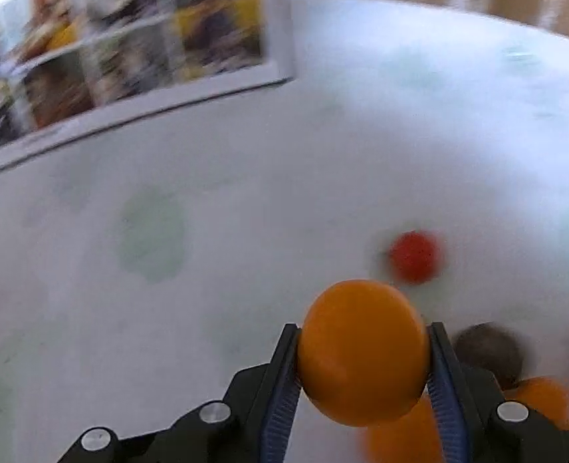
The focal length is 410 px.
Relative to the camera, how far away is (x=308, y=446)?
6.85 inches

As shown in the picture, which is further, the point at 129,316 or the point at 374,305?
the point at 129,316

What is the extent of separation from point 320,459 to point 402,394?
0.331 ft

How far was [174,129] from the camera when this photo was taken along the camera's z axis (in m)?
0.288

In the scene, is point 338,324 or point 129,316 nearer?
point 338,324

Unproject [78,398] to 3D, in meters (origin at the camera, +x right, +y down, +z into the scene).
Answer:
(-0.117, 0.089, 0.190)

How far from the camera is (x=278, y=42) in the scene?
28.6 cm

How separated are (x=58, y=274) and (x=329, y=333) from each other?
0.204 m

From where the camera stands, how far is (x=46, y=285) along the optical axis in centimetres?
22.7

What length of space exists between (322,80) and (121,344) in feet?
0.775

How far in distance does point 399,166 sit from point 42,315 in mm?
248

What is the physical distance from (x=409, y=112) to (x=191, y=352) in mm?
221

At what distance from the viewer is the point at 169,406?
188 millimetres

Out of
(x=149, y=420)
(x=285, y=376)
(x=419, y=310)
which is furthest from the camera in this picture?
(x=419, y=310)

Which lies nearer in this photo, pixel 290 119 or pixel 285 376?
pixel 285 376

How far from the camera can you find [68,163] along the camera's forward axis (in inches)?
11.03

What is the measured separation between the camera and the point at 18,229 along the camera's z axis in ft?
0.824

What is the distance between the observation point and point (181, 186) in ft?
0.851

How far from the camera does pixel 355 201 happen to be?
24.4 cm

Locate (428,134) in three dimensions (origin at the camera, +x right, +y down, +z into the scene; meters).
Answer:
(0.100, -0.069, 0.271)

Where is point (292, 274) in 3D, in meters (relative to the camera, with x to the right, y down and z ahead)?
(0.004, 0.023, 0.222)

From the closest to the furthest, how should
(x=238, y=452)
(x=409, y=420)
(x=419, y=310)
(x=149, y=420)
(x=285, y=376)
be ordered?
(x=238, y=452), (x=285, y=376), (x=409, y=420), (x=149, y=420), (x=419, y=310)

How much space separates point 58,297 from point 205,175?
12.3 cm
